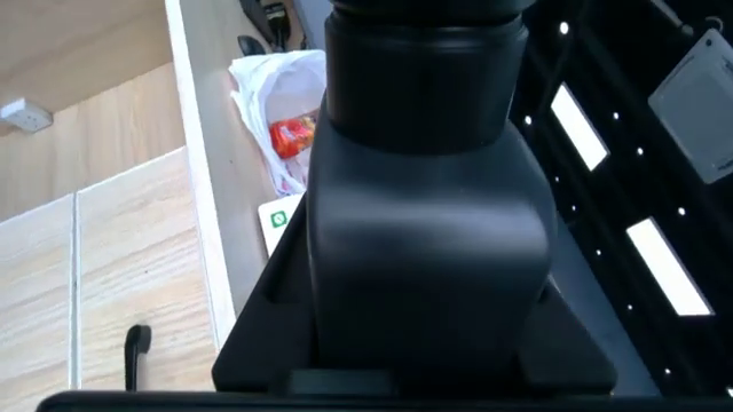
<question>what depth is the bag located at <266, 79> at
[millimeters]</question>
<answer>555 mm</answer>
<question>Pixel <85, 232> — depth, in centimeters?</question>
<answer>37.9 cm</answer>
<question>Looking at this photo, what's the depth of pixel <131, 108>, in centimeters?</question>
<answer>121.5 cm</answer>
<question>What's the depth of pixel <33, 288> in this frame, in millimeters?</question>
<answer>371 mm</answer>
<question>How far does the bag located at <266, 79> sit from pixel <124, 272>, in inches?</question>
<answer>13.1 in</answer>
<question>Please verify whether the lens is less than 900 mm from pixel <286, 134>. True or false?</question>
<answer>true</answer>
